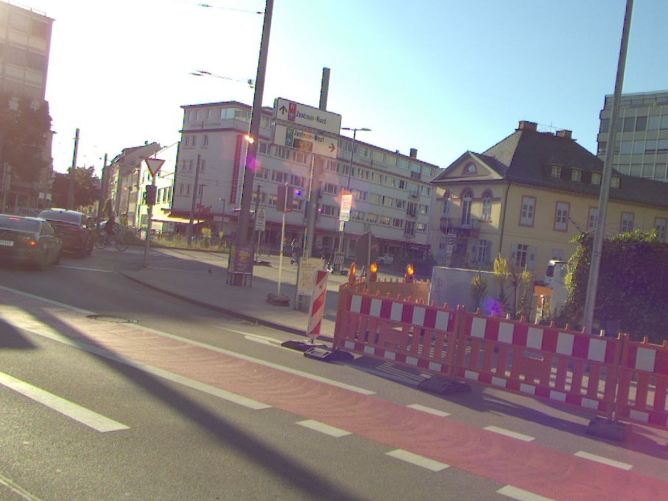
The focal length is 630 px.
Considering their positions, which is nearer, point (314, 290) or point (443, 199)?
point (314, 290)

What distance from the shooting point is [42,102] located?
215ft

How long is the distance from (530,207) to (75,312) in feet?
161

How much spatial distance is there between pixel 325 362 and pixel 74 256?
68.0 feet

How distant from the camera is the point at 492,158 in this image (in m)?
59.3

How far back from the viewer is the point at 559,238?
55.8 meters

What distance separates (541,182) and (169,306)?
46.6 metres

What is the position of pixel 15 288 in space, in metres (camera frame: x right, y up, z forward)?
(-6.67, -0.77, 13.99)

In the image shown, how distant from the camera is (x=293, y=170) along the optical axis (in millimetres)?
79775

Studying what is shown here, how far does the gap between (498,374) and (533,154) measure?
52557 millimetres

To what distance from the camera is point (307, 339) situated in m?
12.0

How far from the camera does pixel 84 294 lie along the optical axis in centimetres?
1460

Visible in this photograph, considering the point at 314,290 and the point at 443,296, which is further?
the point at 443,296

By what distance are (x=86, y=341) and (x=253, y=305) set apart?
720cm

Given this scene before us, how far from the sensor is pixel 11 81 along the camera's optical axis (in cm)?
6350

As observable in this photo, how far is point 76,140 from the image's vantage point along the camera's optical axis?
40.5m

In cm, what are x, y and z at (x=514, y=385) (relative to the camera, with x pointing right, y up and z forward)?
(234, -168, 797)

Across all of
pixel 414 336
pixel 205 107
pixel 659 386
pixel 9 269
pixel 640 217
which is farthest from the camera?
pixel 205 107

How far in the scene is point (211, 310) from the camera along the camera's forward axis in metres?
14.7

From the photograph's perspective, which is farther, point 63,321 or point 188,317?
point 188,317

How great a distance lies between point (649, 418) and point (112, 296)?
38.2ft

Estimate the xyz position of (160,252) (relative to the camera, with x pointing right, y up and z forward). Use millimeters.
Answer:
(-10107, -145, 38268)

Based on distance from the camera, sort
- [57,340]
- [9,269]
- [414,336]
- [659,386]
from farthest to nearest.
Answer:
[9,269] > [414,336] > [659,386] > [57,340]
